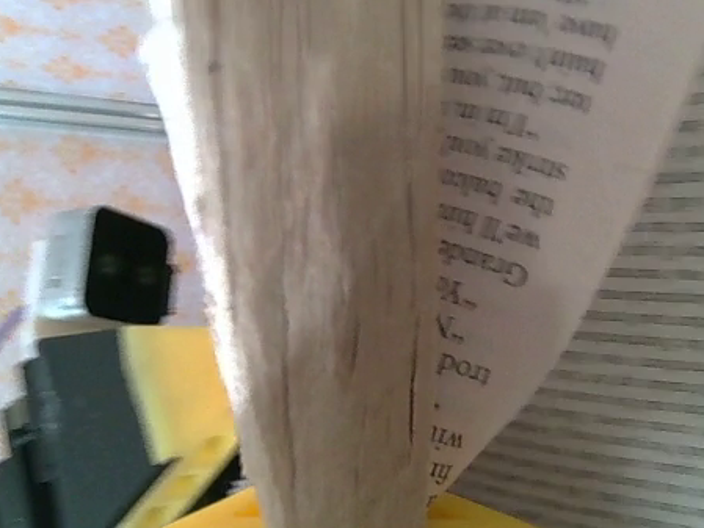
Q1. From the camera's point of view, how much farther is the point at <121, 190> than the point at <424, 68>?
A1. about 74.3 cm

Q2. Next, the distance between the point at <90, 289> and the point at <121, 190>.
A2. about 63.1 cm

Q3. Please report the distance between the lens and the point at <199, 489>.
A3. about 16.4 cm

